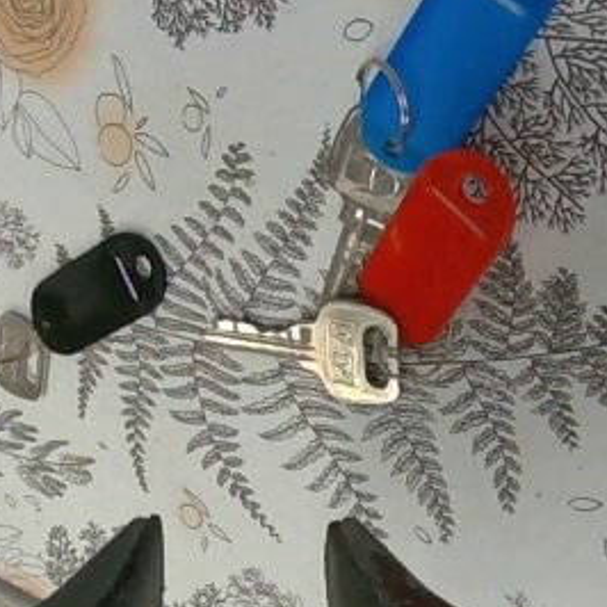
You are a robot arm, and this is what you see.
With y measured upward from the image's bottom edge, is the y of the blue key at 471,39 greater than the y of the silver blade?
Yes
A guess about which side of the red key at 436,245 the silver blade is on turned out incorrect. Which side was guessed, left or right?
Right
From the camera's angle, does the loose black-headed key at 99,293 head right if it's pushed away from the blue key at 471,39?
No
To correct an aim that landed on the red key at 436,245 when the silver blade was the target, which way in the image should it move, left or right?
Left
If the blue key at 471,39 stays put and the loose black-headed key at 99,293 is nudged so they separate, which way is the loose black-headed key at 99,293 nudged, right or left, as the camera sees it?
Left
